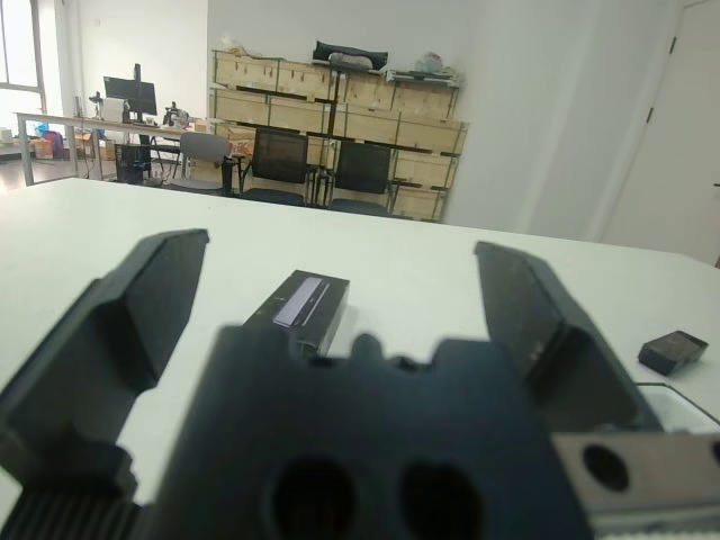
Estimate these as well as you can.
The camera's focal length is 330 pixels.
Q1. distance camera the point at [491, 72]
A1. 91.6 in.

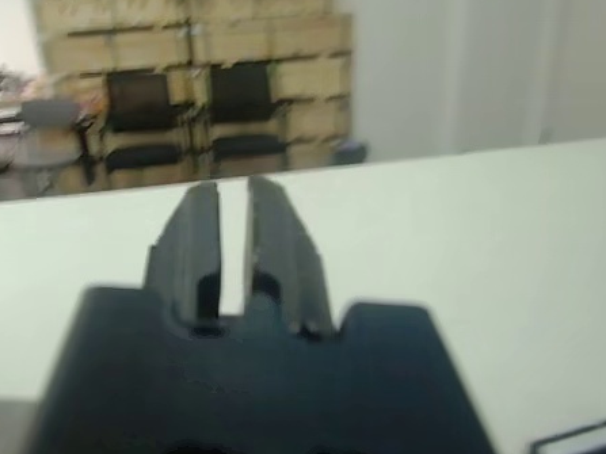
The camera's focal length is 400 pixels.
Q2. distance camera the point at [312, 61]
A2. 102.7 in.

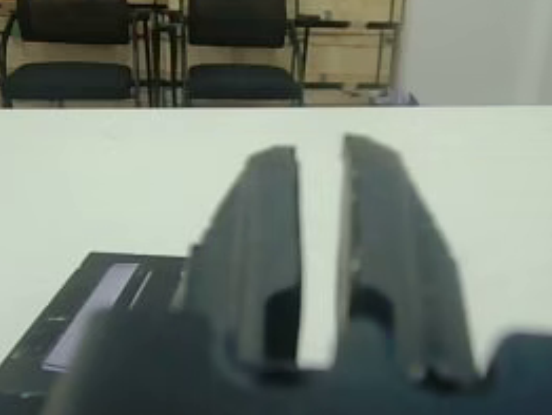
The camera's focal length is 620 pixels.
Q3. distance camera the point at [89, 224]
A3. 16.3 in.

